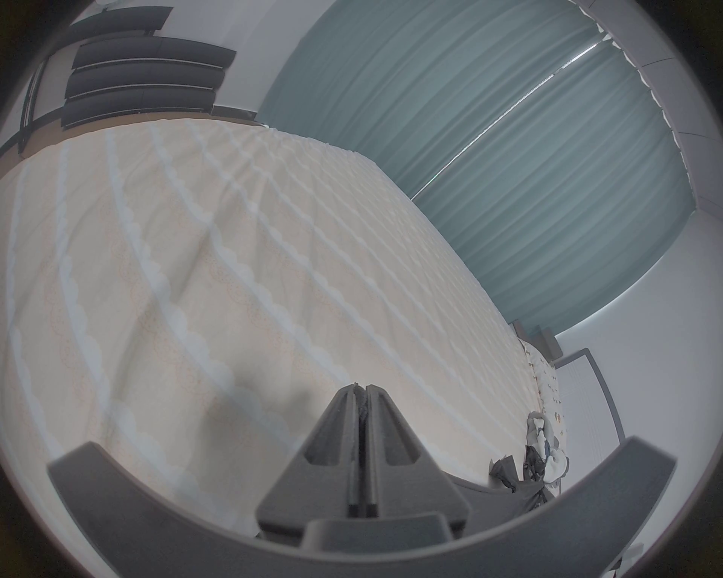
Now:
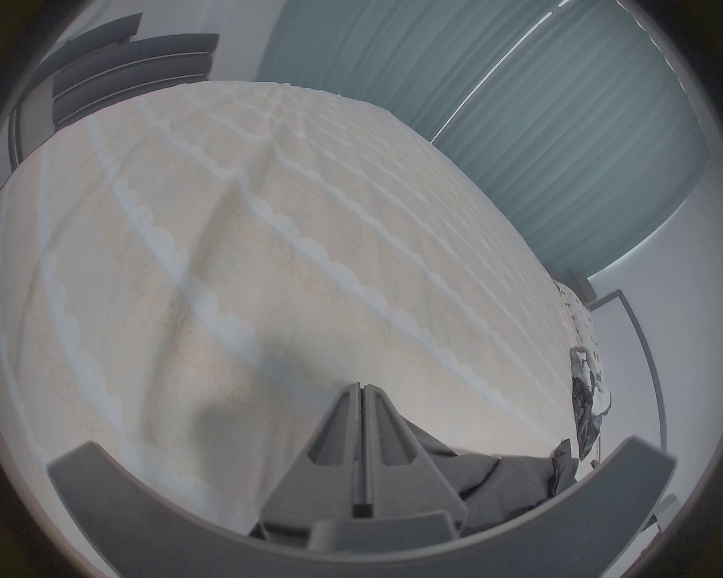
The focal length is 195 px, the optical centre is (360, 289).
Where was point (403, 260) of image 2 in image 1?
[320, 376]
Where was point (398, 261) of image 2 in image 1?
[314, 378]
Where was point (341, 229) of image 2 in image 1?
[255, 347]
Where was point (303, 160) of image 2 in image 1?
[240, 249]
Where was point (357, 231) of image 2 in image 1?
[273, 346]
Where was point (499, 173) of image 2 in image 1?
[475, 233]
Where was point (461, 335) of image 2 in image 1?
hidden
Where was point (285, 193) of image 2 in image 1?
[206, 300]
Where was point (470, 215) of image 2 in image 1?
[429, 292]
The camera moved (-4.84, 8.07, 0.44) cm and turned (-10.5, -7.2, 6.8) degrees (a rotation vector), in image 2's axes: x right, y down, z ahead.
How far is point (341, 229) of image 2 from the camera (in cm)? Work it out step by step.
Same point in image 1: (255, 347)
Lens distortion: too large to triangulate
Depth ~ 16.4 cm
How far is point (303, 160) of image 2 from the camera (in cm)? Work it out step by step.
Same point in image 1: (240, 249)
Lens distortion: too large to triangulate
Depth ~ 19.1 cm
